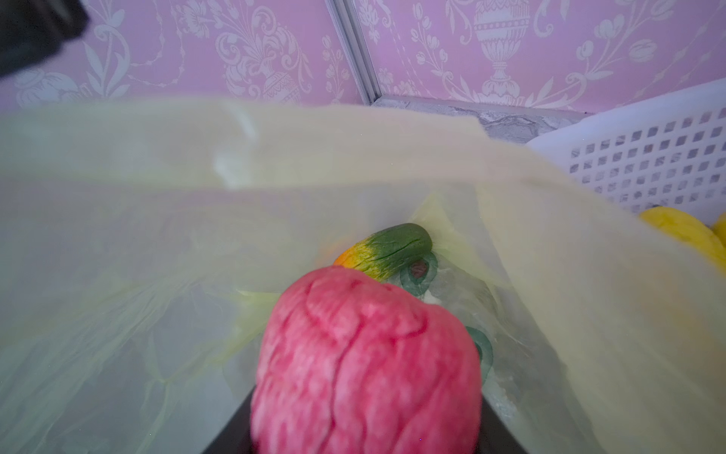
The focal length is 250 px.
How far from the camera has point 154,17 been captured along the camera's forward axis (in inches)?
14.91

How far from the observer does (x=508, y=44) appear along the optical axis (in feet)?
1.26

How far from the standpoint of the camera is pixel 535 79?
39.0cm

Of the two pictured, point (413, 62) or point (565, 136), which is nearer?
point (565, 136)

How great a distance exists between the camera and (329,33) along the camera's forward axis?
1.826 feet

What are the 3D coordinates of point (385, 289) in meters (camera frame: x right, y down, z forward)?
(0.006, 0.018, 0.072)

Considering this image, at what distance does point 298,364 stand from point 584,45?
1.524ft

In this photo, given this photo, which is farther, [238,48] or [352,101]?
[352,101]

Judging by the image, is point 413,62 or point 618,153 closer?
point 618,153

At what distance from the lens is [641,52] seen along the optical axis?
0.966 feet

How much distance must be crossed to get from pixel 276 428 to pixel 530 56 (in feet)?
1.62

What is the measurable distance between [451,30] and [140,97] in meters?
0.51

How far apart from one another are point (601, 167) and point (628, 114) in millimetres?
41

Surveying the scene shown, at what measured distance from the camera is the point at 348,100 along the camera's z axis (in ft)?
2.11

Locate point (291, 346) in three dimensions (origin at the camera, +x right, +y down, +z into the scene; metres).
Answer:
(-0.018, 0.028, 0.062)

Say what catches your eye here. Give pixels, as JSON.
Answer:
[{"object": "pink fruit", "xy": [365, 361]}, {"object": "green-orange oblong fruit", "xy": [388, 248]}]

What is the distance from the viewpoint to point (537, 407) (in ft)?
0.65

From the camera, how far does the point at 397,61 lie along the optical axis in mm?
552
